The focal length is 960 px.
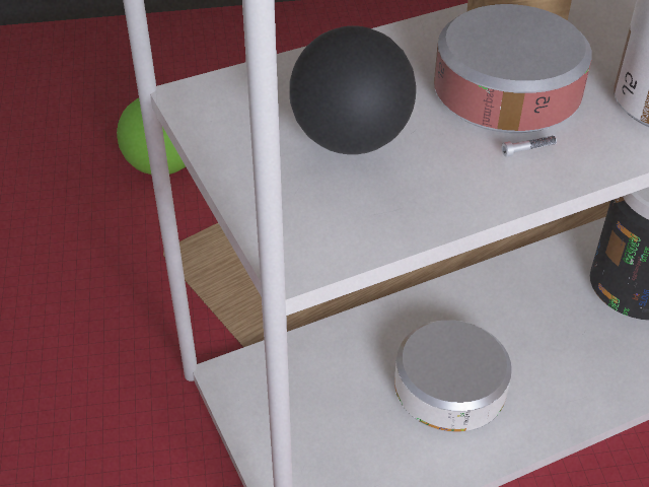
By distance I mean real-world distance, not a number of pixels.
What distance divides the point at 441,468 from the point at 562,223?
0.296 m

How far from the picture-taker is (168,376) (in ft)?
2.476

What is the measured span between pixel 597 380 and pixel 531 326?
0.069 metres

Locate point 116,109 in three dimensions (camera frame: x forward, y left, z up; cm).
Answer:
(100.3, 22.0, 14.2)

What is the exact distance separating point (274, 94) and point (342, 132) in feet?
0.427

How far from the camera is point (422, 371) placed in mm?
702

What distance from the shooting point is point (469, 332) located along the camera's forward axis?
729 mm

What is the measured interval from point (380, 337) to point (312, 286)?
0.329 meters

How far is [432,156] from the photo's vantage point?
517 millimetres

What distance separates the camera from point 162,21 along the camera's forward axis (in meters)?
1.124

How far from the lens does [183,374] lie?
0.756m

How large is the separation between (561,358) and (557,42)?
0.306 metres

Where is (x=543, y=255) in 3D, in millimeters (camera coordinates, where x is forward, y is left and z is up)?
(837, -190, -10)

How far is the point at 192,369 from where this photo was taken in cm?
74.2

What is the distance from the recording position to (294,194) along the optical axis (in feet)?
1.625

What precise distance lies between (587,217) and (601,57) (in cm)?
32.2

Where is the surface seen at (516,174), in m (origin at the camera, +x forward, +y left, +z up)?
(0.507, -0.102, 0.037)

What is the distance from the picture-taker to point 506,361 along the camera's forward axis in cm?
70.9

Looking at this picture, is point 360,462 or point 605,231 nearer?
point 360,462
